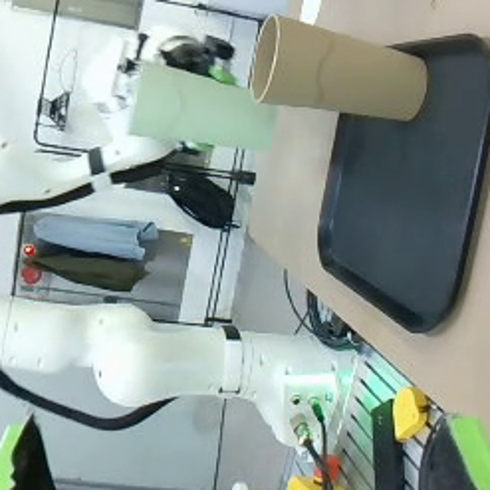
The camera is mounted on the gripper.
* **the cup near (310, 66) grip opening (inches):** 2.7
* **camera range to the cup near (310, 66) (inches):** 24.8
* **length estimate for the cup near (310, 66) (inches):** 6.6
